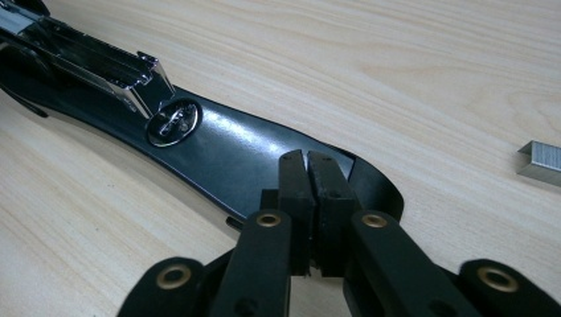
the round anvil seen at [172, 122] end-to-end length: 1.1 inches
